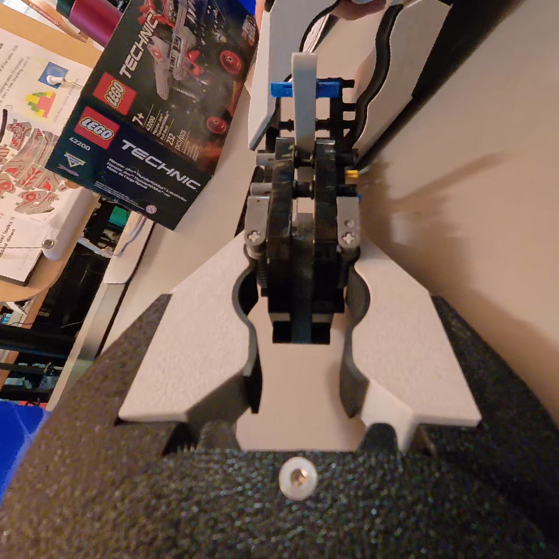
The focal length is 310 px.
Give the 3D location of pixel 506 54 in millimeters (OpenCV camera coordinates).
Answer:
(110, -110, 138)

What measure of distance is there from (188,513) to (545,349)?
11.1 cm

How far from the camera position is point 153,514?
49 millimetres

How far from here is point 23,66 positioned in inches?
15.70

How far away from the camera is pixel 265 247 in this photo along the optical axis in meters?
0.106

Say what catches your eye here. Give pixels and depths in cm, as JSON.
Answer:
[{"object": "beige table", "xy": [533, 173], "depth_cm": 11.4}, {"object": "maroon cup", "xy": [89, 12], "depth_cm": 46.3}, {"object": "wooden board", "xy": [76, 267], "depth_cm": 167.7}, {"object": "lego box", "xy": [154, 101], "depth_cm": 33.0}]

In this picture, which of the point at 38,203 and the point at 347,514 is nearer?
the point at 347,514

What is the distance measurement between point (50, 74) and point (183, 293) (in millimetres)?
481

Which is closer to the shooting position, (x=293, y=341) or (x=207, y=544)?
(x=207, y=544)

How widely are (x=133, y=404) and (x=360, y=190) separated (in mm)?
160

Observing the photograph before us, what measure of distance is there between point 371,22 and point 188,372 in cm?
29.5

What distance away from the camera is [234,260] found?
0.110 m

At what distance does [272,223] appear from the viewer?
4.15 inches

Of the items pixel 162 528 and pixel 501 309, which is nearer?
pixel 162 528

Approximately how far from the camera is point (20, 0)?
5.049m

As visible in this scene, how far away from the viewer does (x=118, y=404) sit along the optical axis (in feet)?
0.226

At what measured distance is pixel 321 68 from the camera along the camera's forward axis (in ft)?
0.883

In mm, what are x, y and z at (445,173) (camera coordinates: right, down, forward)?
(81, -52, 143)
